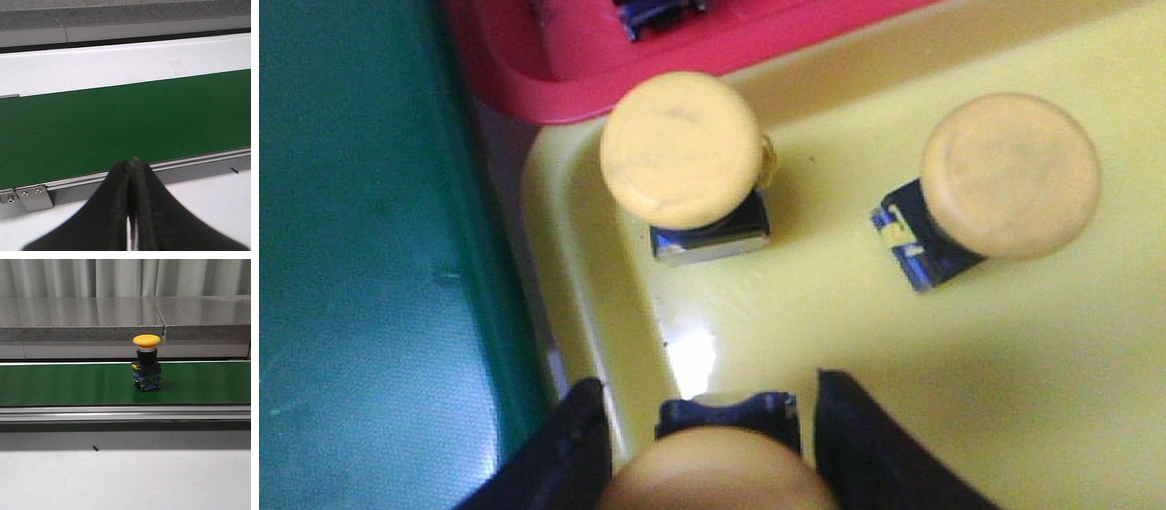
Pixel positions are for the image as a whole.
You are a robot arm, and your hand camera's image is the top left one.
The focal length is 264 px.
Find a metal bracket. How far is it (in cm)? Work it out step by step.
Position in the image: (35, 196)
Edge pixels: (20, 200), (49, 196)
Apparent span = √((49 - 20)² + (200 - 196)²) = 29 px
Real span ≈ 3.5 cm
Depth = focal length × real span / apparent span = 264 × 3.5 / 29 = 31.9 cm
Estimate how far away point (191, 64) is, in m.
0.574
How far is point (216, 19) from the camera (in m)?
0.607
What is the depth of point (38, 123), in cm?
37.1
